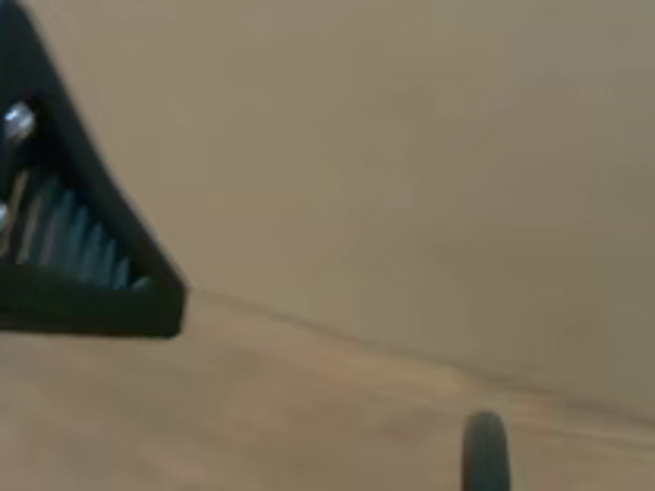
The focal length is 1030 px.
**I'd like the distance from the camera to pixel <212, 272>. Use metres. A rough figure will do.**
0.97 m

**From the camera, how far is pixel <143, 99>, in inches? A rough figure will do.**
35 in

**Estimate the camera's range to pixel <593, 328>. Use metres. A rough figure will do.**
0.68 m

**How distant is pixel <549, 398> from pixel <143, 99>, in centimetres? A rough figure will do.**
42 cm

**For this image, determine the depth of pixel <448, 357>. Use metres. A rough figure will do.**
0.80 m

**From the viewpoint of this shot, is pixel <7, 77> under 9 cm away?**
no

